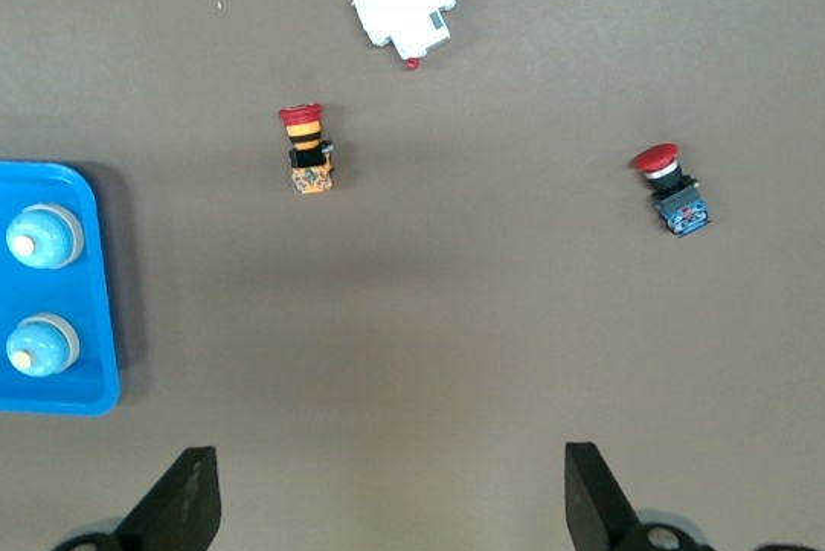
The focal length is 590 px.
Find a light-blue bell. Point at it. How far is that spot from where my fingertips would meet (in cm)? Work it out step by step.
Where the fingertips would meet: pixel (391, 455), depth ~ 16.4 cm
Light-blue bell: pixel (46, 238), depth ~ 54.9 cm
Ahead = object depth - fingertip depth = 54.9 - 16.4 = 38.5 cm
Right of the fingertips ~ -34.9 cm
Down from the fingertips ~ -6.1 cm
Total distance = sqrt(ahead**2 + right**2 + down**2) = sqrt(38.5**2 + (-34.9)**2 + (-6.1)**2) = 52.3 cm
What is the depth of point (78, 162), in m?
0.570
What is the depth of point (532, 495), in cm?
63.5
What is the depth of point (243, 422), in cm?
63.5
